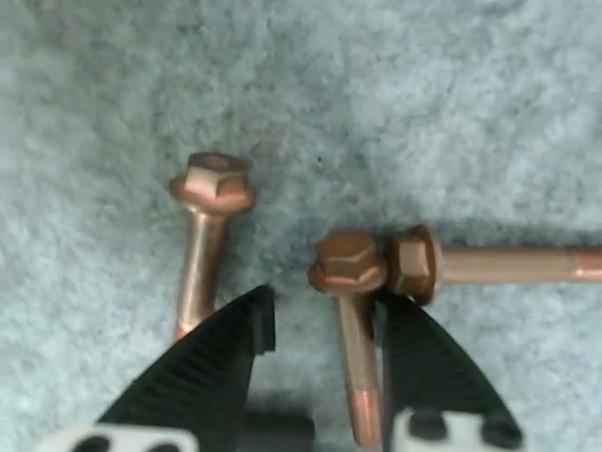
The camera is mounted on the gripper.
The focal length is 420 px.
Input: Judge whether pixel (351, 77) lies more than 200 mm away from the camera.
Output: Nope
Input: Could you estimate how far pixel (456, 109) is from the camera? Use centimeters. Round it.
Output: 10 cm
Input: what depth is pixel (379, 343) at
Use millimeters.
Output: 113 mm
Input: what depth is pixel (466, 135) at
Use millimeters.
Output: 107 mm
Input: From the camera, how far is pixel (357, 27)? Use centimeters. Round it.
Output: 10 cm
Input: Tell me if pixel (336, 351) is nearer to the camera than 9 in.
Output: Yep
